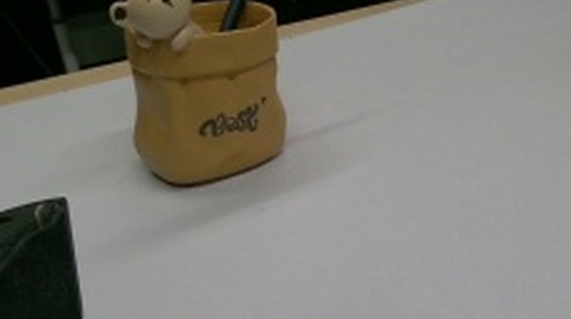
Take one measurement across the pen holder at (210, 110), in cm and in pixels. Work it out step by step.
Actual size ≈ 7.0 cm
Edges: (138, 99), (275, 85)
Size in the image = √((275 − 138)² + (99 − 85)²) = 138 px
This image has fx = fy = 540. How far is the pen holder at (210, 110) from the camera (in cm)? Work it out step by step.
Distance = focal length × actual size ÷ size in the image = 540 × 7.0 ÷ 138 = 27.4 cm
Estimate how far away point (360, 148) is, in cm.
31.8
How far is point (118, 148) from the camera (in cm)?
33.2
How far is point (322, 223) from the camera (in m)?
0.258
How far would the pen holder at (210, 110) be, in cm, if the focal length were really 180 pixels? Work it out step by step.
Distance = focal length × actual size ÷ size in the image = 180 × 7.0 ÷ 138 = 9.1 cm
